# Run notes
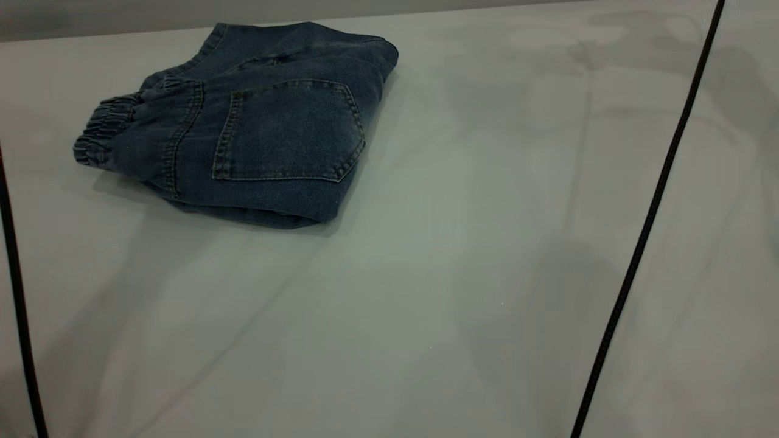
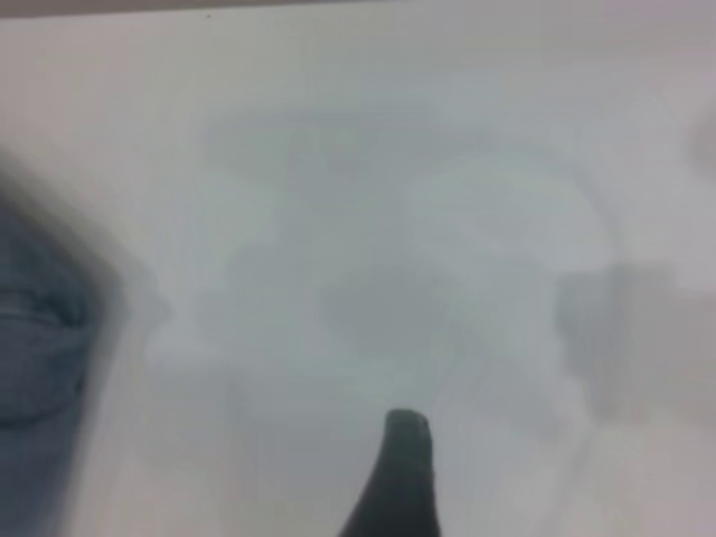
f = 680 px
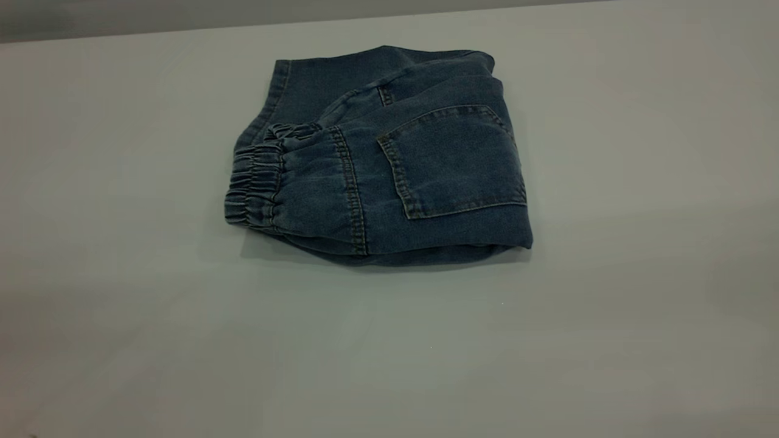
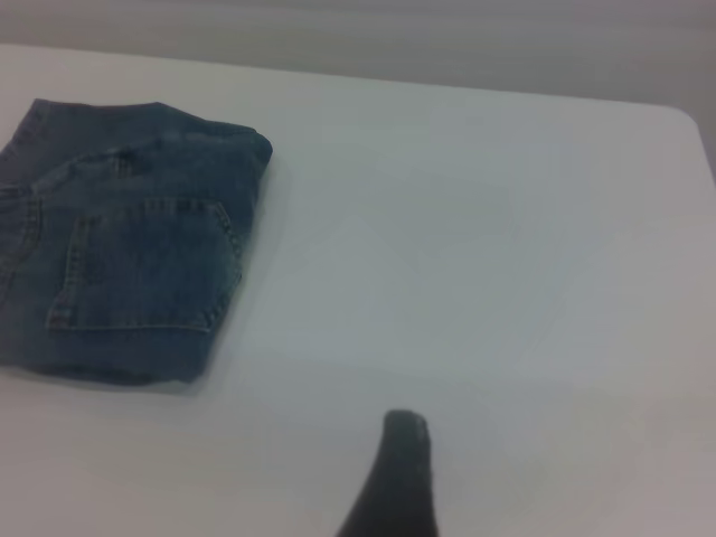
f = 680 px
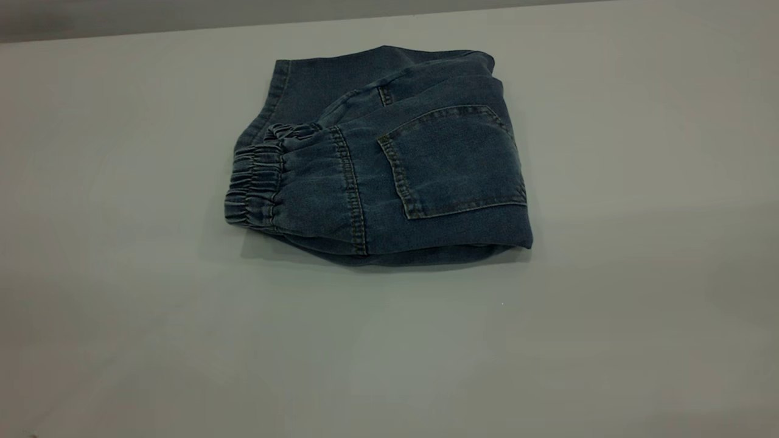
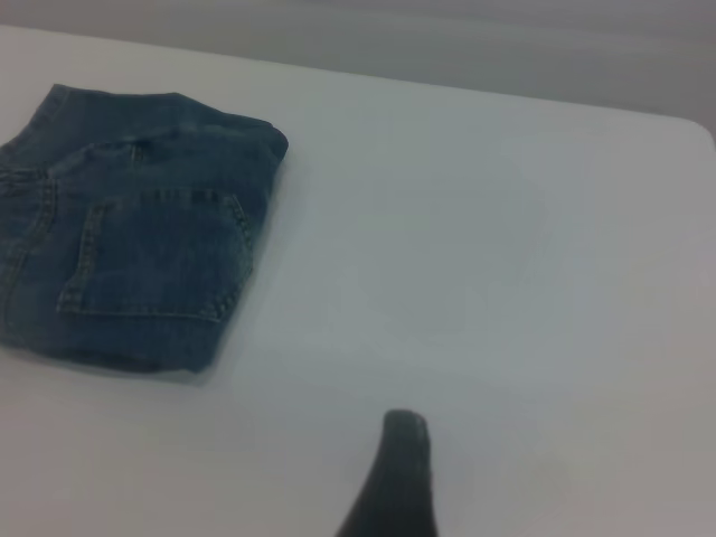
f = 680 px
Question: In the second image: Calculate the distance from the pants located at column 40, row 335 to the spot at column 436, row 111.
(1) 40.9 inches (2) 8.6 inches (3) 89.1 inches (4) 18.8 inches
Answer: (2)

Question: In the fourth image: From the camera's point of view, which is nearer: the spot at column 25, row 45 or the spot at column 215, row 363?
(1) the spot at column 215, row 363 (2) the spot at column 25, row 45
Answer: (1)

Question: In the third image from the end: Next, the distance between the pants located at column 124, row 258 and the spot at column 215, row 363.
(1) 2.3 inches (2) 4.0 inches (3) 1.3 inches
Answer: (2)

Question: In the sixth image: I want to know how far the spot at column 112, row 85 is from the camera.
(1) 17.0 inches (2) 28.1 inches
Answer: (2)

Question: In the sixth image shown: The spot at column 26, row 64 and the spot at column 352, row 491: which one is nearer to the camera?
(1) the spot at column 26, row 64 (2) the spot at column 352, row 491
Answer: (2)

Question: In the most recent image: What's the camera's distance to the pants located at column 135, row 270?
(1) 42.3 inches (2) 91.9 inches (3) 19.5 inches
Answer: (3)

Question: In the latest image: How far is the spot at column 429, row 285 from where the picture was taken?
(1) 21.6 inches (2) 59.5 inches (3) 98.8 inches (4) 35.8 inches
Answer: (1)

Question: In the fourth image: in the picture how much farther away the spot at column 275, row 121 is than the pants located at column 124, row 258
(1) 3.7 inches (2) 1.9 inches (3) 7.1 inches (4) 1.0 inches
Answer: (3)

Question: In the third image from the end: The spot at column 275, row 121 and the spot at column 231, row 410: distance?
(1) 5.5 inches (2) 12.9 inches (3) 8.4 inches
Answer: (2)

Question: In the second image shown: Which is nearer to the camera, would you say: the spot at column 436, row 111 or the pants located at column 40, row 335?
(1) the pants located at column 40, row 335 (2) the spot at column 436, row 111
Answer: (2)

